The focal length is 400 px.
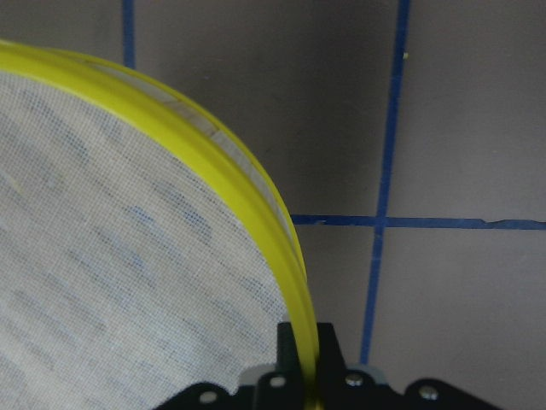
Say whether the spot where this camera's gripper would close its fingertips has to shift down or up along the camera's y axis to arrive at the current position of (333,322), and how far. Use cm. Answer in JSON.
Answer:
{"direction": "down", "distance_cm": 6.6}

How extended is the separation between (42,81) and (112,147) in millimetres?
35

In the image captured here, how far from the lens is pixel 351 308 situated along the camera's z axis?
41.3cm

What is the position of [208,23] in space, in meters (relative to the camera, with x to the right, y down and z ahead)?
(-0.057, -0.156, 0.342)

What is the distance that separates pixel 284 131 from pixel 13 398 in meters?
0.28

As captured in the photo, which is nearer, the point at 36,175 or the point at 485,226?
the point at 36,175

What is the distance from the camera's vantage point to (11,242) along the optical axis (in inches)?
5.94

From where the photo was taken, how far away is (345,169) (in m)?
0.38

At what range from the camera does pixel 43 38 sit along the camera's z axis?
1.119 ft

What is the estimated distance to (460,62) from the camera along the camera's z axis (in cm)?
35.6

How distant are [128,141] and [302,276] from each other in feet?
0.24

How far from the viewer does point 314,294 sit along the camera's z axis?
16.06 inches

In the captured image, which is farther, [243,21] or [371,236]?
[371,236]

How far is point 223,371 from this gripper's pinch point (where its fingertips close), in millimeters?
35

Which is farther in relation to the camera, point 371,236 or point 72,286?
point 371,236

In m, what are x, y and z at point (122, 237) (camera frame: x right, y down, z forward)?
(-0.057, 0.012, 0.150)

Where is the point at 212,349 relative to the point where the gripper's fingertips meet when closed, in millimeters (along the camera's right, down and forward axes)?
(-37, 1, 1)

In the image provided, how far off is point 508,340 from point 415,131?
0.26 m

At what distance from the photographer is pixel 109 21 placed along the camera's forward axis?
339 millimetres

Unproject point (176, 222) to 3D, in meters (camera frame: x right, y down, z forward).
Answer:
(-0.036, 0.006, 0.145)

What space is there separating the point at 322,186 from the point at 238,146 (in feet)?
0.84

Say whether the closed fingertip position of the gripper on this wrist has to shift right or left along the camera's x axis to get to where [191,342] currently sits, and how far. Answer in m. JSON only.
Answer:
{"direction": "left", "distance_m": 0.046}

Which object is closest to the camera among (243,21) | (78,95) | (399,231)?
(78,95)

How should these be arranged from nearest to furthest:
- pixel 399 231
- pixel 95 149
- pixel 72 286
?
pixel 95 149
pixel 72 286
pixel 399 231

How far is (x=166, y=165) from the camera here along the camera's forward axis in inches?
5.40

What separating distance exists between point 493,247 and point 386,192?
0.13m

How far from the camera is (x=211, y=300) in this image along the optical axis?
0.15 m
